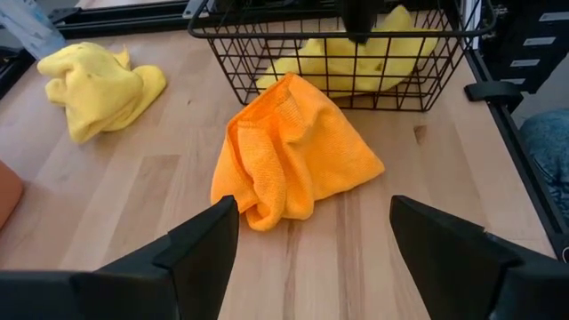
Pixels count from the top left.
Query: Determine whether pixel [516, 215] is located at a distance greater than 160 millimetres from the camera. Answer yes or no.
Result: Yes
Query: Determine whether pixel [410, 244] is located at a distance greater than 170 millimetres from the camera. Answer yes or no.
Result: No
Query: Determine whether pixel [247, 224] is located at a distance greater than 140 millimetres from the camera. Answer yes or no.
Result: Yes
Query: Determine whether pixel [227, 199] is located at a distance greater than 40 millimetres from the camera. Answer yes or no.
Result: Yes
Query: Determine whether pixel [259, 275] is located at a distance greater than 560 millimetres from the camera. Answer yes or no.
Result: No
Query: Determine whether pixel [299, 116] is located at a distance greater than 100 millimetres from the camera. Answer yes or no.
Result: Yes
